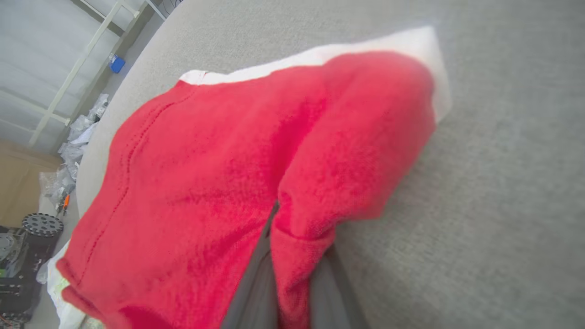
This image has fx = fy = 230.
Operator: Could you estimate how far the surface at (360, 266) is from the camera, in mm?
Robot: around 97 mm
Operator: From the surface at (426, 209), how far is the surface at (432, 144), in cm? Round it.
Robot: around 3 cm
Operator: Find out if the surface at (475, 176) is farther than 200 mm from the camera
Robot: no
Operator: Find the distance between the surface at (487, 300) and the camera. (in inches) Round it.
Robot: around 3 in
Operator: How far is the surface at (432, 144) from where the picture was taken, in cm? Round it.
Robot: around 10 cm
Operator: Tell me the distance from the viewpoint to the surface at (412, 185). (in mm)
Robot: around 100 mm
